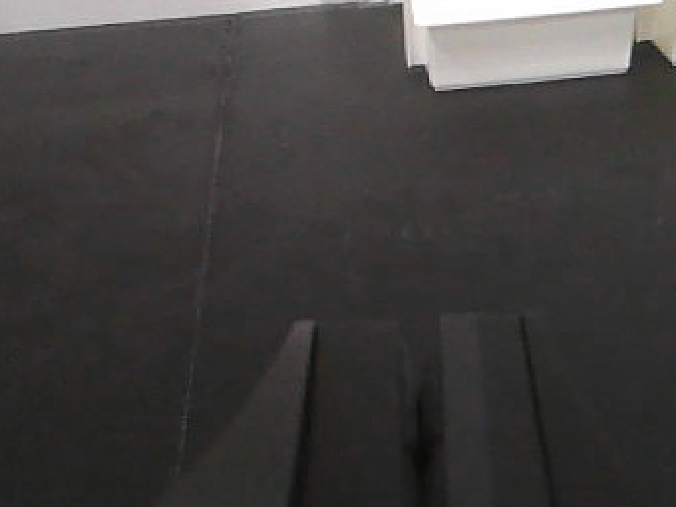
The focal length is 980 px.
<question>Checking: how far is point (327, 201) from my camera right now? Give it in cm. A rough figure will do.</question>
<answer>52 cm</answer>
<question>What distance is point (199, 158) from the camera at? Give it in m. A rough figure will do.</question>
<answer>0.58 m</answer>
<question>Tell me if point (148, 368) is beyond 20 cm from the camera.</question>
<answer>yes</answer>
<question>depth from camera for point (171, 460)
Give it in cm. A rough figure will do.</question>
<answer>37 cm</answer>
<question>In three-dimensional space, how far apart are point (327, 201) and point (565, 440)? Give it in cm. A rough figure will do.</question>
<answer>43 cm</answer>
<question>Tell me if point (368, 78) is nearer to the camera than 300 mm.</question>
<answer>no</answer>
